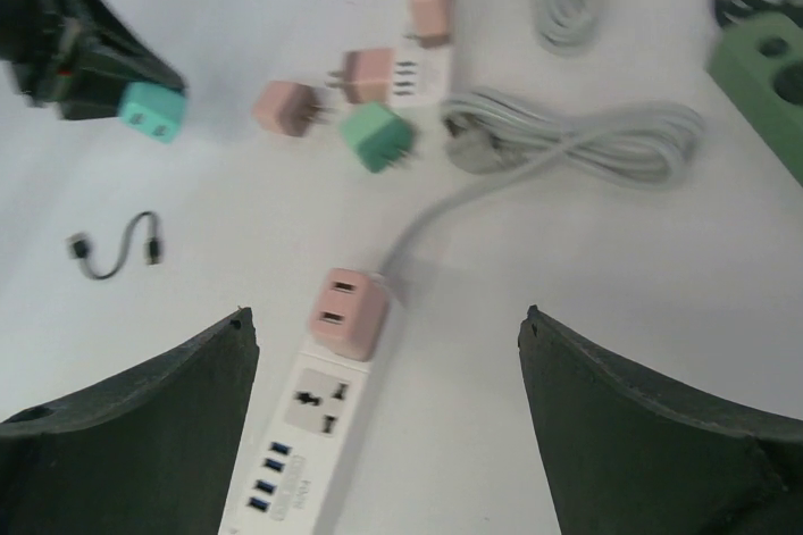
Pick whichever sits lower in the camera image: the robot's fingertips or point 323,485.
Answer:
Point 323,485
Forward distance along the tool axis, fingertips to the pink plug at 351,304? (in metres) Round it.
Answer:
0.07
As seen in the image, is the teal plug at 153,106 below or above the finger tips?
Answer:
Above
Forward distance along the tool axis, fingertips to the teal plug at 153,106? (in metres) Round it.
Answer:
0.24
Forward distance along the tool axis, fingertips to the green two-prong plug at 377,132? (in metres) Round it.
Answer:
0.23
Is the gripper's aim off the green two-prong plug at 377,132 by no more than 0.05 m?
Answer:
No
